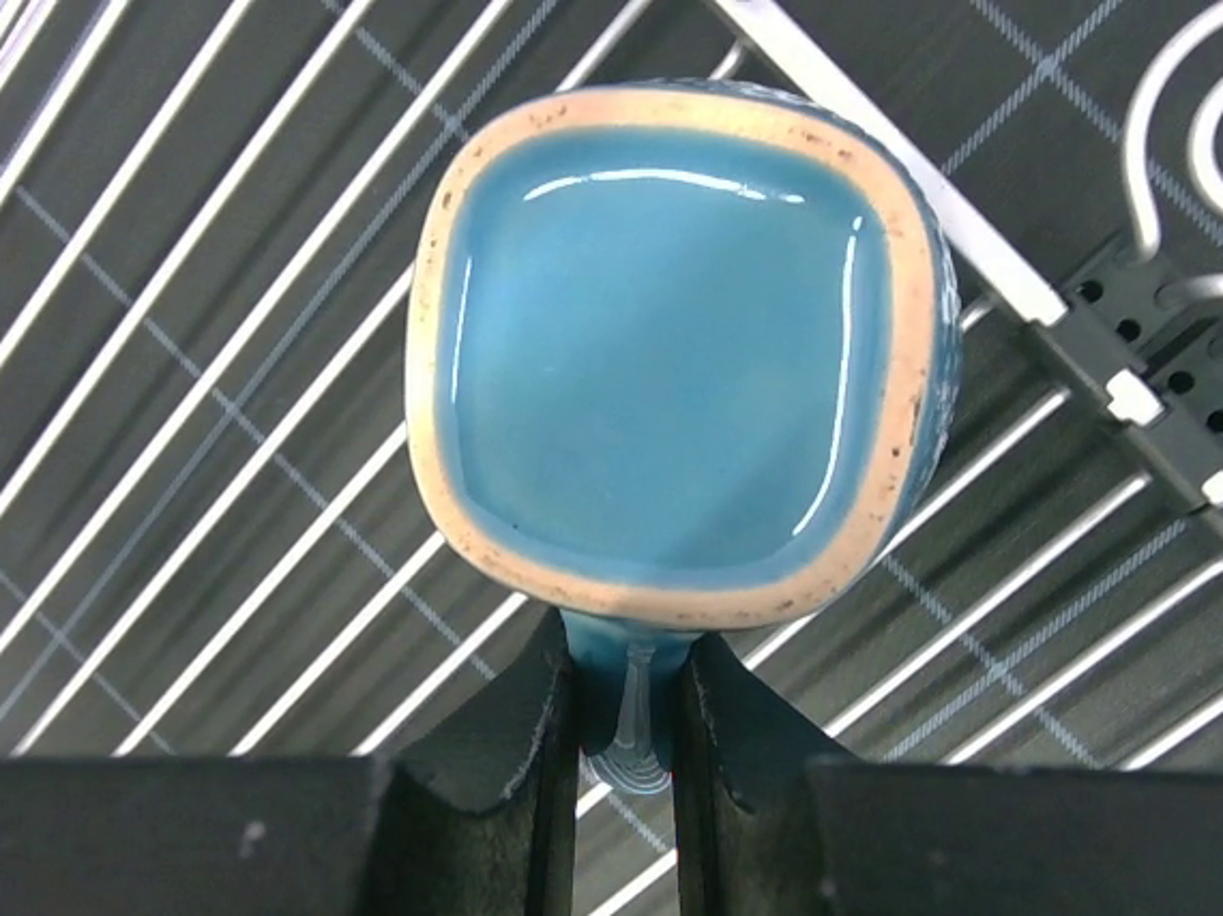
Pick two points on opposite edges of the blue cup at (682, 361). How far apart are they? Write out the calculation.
Actual size ≈ 6.3 cm
Opposite edges: (515, 108), (838, 597)
Apparent size = √((838 - 515)² + (597 - 108)²) = 586 px
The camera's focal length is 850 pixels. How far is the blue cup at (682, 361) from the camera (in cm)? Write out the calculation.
Depth = focal length · actual size / apparent size = 850 · 6.3 / 586 = 9.1 cm
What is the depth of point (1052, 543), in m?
0.215
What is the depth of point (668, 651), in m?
0.109
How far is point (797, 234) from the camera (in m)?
0.087
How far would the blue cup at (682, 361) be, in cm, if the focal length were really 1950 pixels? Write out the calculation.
Depth = focal length · actual size / apparent size = 1950 · 6.3 / 586 = 21.0 cm
